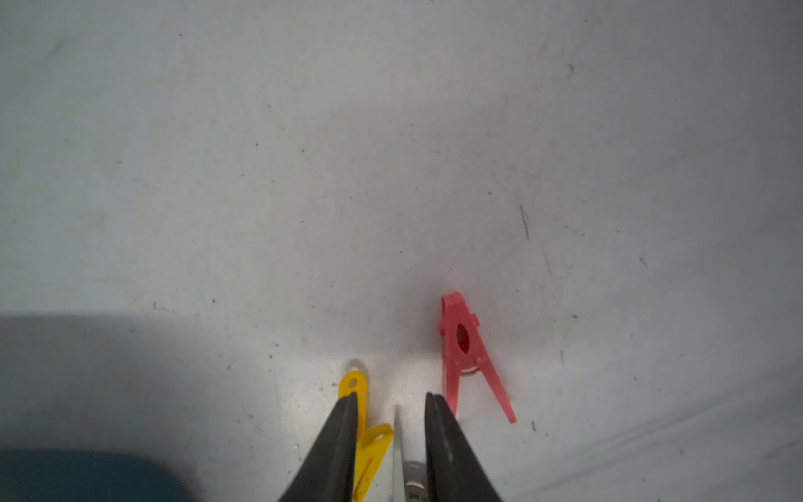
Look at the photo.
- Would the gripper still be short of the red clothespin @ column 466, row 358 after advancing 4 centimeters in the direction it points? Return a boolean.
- false
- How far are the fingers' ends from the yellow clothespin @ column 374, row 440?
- 2.7 centimeters
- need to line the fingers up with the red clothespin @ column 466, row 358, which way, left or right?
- right
